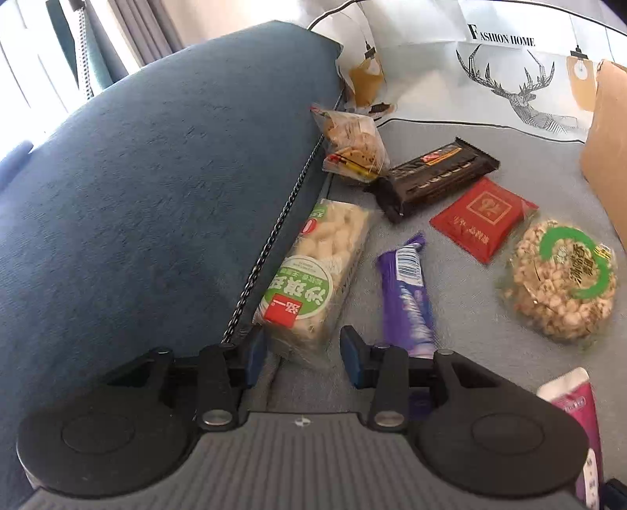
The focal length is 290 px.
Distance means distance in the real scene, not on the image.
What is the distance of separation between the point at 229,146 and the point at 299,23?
0.286 meters

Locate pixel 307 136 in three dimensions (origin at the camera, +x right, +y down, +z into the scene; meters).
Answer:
(0.003, -0.111, 0.240)

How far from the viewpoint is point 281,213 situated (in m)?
0.203

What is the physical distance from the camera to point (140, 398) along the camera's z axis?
0.200 feet

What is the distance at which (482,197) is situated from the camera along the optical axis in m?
0.194

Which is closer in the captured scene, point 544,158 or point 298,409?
point 298,409

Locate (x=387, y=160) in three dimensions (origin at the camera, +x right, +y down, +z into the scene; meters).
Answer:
(0.075, -0.092, 0.244)

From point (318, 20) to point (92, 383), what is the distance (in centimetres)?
41.6

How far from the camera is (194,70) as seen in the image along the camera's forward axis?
0.148m

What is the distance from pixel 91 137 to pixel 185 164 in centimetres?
4.9

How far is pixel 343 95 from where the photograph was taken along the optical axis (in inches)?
14.36

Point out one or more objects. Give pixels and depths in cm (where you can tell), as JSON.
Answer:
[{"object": "green ring label", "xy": [560, 278]}, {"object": "dark brown biscuit pack", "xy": [435, 176], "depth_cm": 21.4}, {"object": "purple foil snack bar", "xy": [407, 290], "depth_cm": 15.4}, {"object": "green round label", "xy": [313, 274], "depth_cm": 16.7}, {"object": "grey fabric sofa seat", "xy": [470, 345], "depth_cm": 14.1}, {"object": "flat red square sachet", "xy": [484, 218], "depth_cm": 18.3}]

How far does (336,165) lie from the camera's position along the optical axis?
0.229m

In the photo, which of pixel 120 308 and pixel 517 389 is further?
pixel 120 308

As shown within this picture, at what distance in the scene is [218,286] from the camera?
0.456 ft

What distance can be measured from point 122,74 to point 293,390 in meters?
0.683

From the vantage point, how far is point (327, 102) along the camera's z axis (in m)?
0.296

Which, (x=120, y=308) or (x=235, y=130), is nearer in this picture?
(x=120, y=308)
